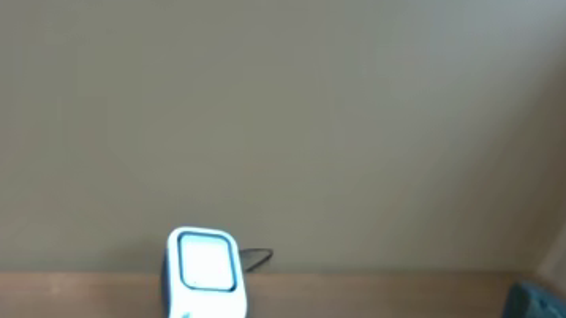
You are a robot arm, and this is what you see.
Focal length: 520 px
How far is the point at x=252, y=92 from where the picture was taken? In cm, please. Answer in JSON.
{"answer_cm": 63.6}
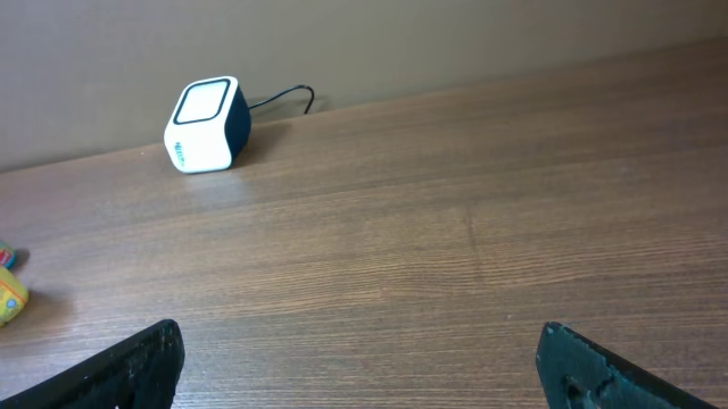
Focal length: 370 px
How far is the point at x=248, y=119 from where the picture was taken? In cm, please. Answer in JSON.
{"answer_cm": 54.5}
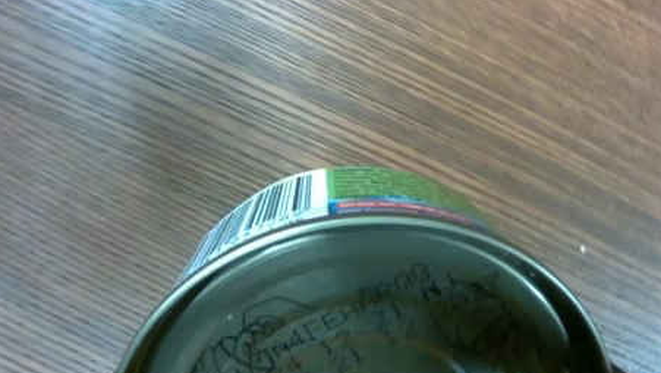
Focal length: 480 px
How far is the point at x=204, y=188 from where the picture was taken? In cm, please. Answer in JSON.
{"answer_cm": 14.4}
